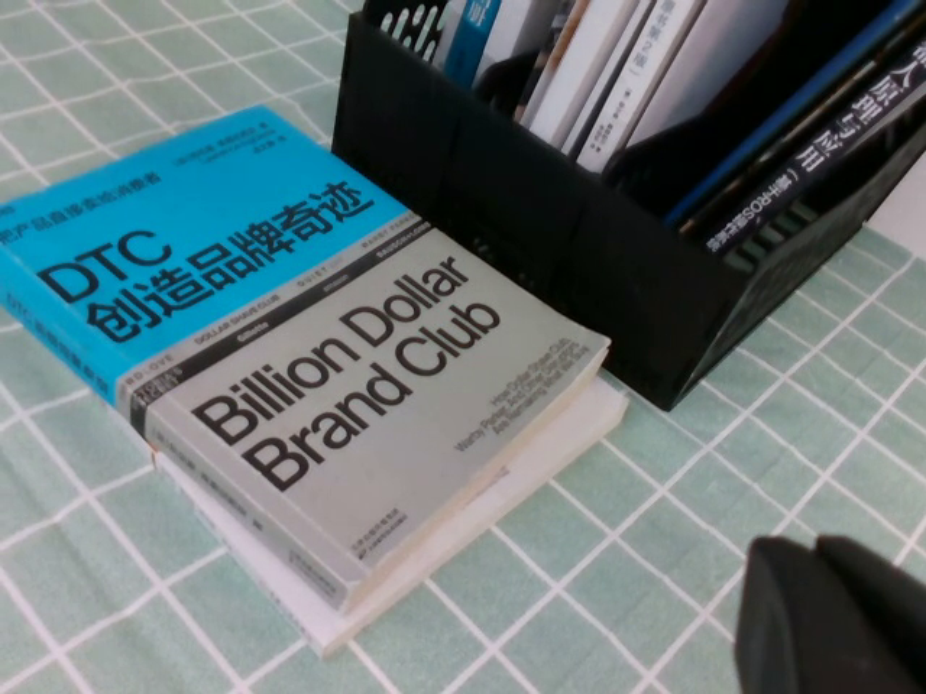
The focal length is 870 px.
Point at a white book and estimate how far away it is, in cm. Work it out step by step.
Location: (667, 28)
Opposite edges: (620, 71), (653, 89)
Apparent size = sqrt((653 - 620)^2 + (89 - 71)^2) = 38 px
True size ≈ 1.6 cm
Depth = focal length * true size / apparent size = 870 * 1.6 / 38 = 36.6 cm
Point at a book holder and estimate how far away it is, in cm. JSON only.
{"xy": [580, 237], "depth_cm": 37.9}
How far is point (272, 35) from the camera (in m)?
0.531
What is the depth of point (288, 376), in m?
0.329
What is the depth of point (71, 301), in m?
0.332
